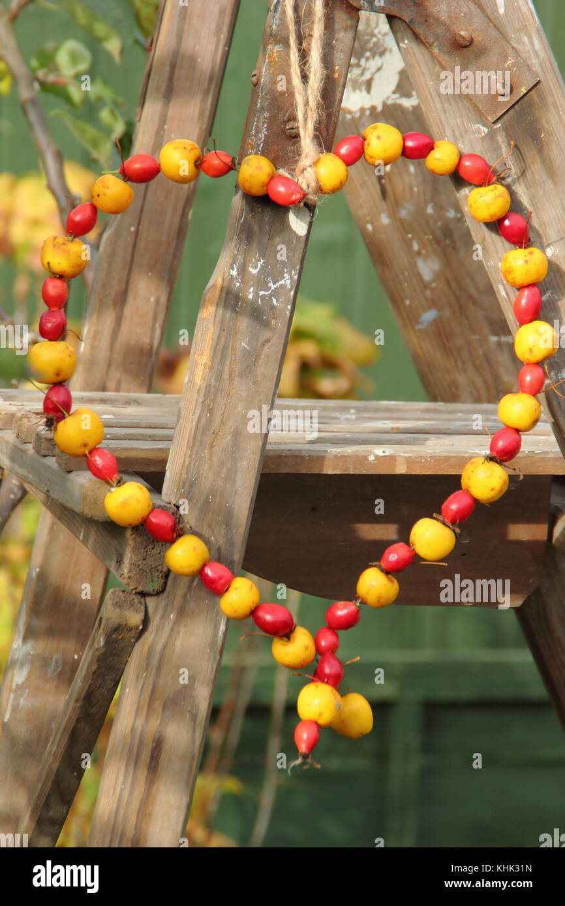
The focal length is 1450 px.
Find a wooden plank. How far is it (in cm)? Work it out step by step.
Position in the image: (420, 236)
Opposite edges: (360, 15), (472, 399)
Apparent size = sqrt((472 - 360)^2 + (399 - 15)^2) = 400 px
Real size ≈ 27.1 cm
Distance = focal length * real size / apparent size = 1450 * 27.1 / 400 = 98.2 cm
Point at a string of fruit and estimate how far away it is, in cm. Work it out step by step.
Position in the image: (423, 531)
Opposite edges: (283, 173), (310, 762)
Apparent size = sqrt((310 - 283)^2 + (762 - 173)^2) = 590 px
Real size ≈ 30.2 cm
Distance = focal length * real size / apparent size = 1450 * 30.2 / 590 = 74.2 cm
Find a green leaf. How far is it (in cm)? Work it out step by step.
Position in the image: (88, 137)
Opposite edges: (51, 111), (109, 158)
Apparent size = sqrt((109 - 51)^2 + (158 - 111)^2) = 75 px
Real size ≈ 5.8 cm
Distance = focal length * real size / apparent size = 1450 * 5.8 / 75 = 112.1 cm
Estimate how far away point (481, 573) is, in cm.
84.0
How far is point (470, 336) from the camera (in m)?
0.983
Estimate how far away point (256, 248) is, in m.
0.724
